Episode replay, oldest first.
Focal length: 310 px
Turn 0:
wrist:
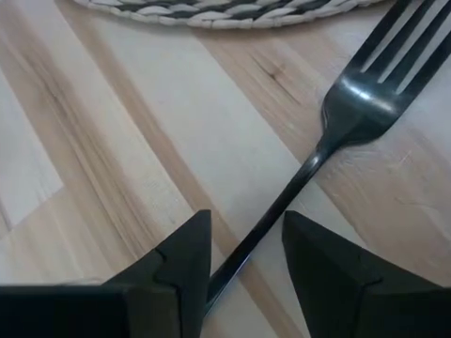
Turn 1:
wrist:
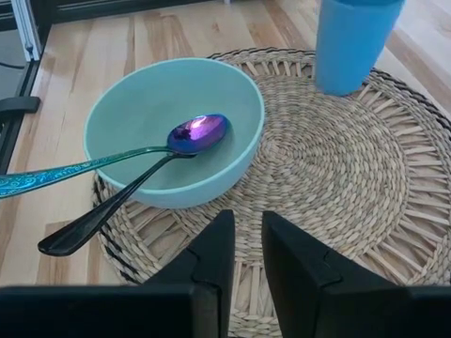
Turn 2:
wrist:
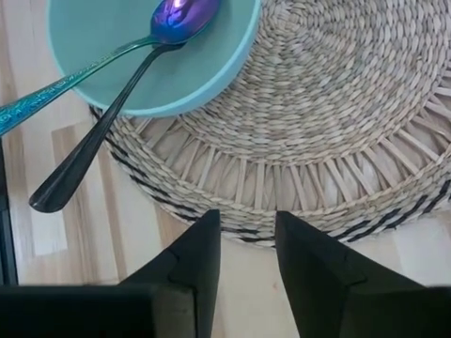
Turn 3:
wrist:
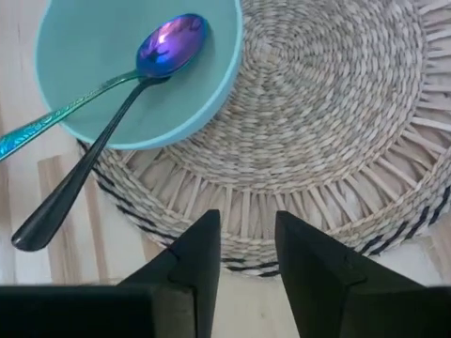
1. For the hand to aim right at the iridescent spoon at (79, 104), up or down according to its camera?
up
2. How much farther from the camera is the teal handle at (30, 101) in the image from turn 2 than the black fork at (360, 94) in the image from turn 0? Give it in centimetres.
8.5cm
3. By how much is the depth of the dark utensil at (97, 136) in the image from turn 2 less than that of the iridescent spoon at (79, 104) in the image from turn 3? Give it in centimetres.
3.4cm
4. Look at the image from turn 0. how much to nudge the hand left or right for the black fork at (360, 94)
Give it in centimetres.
3.6cm to the right
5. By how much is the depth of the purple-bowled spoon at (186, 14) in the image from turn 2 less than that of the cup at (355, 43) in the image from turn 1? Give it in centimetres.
8.3cm
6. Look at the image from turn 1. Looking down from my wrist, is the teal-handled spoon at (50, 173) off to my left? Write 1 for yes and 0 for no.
1
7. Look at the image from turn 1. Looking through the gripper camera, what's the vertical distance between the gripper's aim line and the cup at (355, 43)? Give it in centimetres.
6.9cm up
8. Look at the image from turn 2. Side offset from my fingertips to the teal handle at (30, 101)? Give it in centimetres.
12.8cm to the left
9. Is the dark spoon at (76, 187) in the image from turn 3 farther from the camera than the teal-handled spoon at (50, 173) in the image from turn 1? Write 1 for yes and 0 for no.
0
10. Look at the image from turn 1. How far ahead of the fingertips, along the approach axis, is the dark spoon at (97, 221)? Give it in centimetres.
5.3cm
